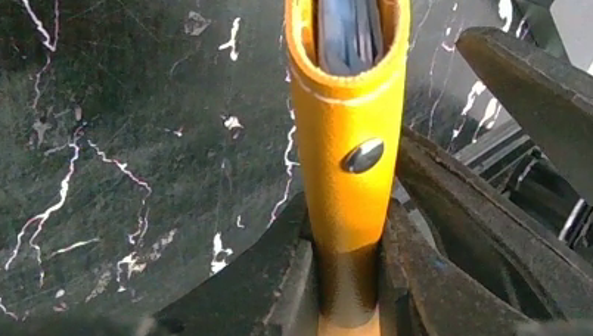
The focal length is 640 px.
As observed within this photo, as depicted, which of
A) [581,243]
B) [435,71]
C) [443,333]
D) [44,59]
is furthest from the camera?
[581,243]

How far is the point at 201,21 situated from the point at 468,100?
241mm

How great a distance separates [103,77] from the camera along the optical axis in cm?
18.4

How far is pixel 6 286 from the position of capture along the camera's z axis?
199 mm

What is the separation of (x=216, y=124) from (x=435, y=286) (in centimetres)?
15.2

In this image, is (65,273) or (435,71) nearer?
(65,273)

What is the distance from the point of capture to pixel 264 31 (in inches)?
8.76

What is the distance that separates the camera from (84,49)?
0.175m

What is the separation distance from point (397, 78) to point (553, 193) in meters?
0.474

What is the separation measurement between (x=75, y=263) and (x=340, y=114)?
0.508ft

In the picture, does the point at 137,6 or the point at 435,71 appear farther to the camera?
the point at 435,71

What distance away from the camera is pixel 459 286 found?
0.290 ft

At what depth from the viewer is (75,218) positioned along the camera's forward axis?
0.671 ft

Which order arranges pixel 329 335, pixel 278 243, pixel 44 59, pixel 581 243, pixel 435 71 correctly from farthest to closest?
pixel 581 243 > pixel 435 71 > pixel 44 59 > pixel 329 335 > pixel 278 243

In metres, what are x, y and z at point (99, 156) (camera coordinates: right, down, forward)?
(-0.058, -0.004, 0.198)

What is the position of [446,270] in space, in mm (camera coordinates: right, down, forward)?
(23, 15, 96)

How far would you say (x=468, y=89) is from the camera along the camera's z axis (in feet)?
1.269

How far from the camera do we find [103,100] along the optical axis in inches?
7.41

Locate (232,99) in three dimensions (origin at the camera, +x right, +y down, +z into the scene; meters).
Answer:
(-0.022, -0.025, 0.228)

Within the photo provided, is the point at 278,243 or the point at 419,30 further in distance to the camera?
the point at 419,30

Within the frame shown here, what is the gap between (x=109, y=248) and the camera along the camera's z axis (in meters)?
0.223

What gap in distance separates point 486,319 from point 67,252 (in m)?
0.163

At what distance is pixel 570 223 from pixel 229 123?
14.48 inches
